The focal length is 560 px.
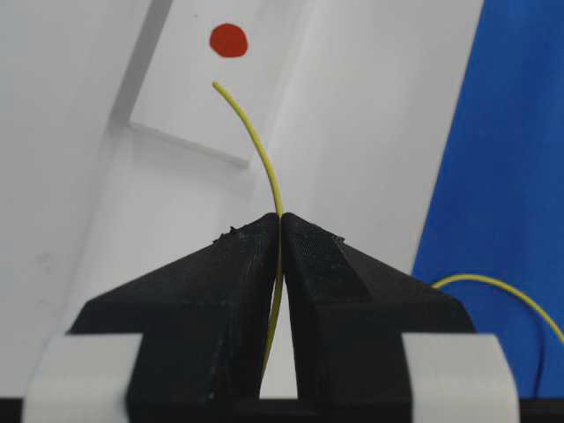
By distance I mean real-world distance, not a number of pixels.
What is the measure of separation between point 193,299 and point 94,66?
0.674ft

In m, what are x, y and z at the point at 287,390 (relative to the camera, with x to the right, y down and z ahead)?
(0.007, 0.084, 0.256)

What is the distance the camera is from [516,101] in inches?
11.40

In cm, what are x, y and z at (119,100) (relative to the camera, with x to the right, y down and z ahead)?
(-7.0, -4.9, 25.6)

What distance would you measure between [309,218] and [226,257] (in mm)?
161

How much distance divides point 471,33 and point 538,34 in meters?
0.039

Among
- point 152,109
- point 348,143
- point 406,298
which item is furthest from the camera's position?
point 348,143

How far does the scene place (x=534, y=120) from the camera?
11.41 inches

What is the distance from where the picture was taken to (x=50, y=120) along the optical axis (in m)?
0.251

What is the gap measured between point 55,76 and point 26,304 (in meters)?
0.102

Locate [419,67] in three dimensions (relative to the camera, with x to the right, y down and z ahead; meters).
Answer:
(0.074, -0.070, 0.280)

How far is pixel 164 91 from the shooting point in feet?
0.792

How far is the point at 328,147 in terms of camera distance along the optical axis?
0.886 feet

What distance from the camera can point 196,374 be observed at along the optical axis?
65 mm

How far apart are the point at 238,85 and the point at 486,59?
0.135m

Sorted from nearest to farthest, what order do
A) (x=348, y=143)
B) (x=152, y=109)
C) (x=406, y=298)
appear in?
(x=406, y=298)
(x=152, y=109)
(x=348, y=143)

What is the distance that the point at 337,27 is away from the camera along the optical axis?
27.6 cm

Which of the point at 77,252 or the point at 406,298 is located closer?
the point at 406,298

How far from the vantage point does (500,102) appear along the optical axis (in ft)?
0.946

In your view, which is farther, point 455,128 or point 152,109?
point 455,128

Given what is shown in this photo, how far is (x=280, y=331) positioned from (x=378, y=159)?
95mm

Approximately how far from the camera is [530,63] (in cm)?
29.3

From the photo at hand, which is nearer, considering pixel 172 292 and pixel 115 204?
pixel 172 292
